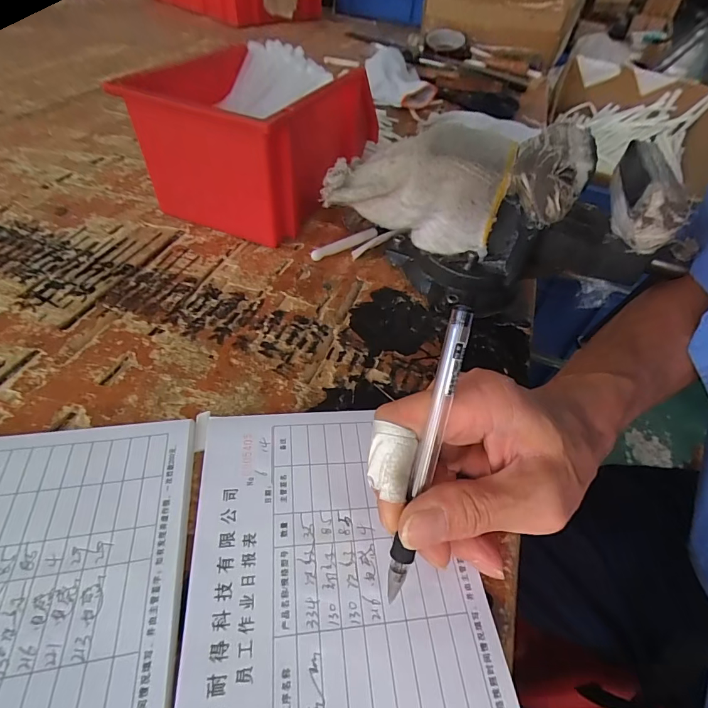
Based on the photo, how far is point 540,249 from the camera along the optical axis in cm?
32.8

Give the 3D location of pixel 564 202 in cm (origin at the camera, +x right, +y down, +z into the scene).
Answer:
(13.7, -9.9, 26.7)

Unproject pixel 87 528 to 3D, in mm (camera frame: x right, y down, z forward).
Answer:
(-132, 87, 204)

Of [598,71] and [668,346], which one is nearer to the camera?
[668,346]

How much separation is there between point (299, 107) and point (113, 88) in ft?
0.49

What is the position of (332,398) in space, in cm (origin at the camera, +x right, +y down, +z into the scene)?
(-1.5, 3.0, 27.7)

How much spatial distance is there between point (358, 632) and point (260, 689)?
0.04 meters

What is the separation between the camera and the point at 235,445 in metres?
0.24

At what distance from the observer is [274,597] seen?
0.19 m

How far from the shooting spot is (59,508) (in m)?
0.21

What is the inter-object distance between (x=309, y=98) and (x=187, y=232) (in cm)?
16.7

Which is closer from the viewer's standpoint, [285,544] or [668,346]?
[285,544]

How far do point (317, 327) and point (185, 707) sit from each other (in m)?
0.23

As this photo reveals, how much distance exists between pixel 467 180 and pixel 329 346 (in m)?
0.16

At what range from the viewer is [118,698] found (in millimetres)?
162

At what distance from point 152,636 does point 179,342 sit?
0.18 meters

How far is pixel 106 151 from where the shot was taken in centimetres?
51.0

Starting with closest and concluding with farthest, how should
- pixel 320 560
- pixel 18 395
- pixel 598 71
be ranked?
pixel 320 560, pixel 18 395, pixel 598 71

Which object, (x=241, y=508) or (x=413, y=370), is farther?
(x=413, y=370)

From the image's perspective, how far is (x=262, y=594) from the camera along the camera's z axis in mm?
189

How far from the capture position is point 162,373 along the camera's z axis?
28.0 centimetres

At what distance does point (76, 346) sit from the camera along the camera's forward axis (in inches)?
11.48

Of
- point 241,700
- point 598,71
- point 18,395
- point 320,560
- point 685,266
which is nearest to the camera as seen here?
point 241,700
